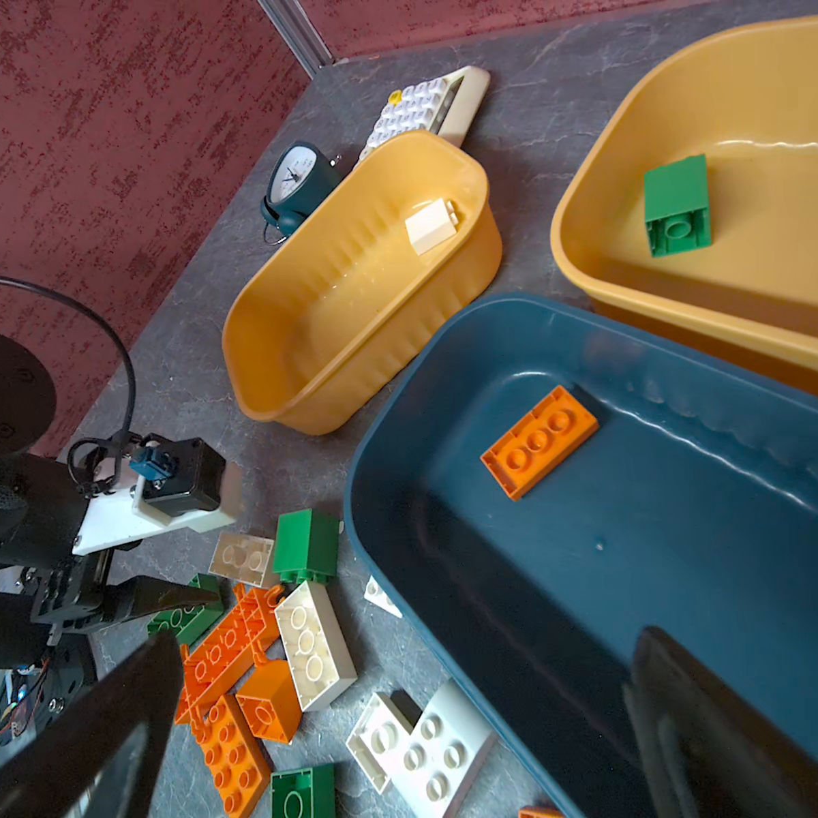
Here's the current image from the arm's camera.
To get the green brick at (x=307, y=529) sliding away from the orange brick at (x=553, y=430), which side of it do I hit, right or left, camera view? right
From the camera's viewpoint, would 'go right of the orange brick at (x=553, y=430)' be a good hint for finding the white block at (x=321, y=666)? no
